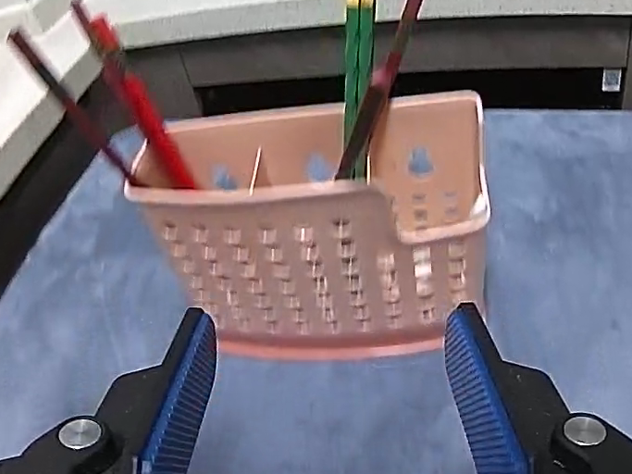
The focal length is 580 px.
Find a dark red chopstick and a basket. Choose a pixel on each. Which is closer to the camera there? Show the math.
Dark red chopstick: pixel (20, 41), depth ≈ 23.5 cm
Basket: pixel (303, 267), depth ≈ 30.4 cm
Compare the depths: 23.5 < 30.4
Closer: dark red chopstick
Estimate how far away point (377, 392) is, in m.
0.34
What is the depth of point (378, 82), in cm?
29.2
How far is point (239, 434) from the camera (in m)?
0.33
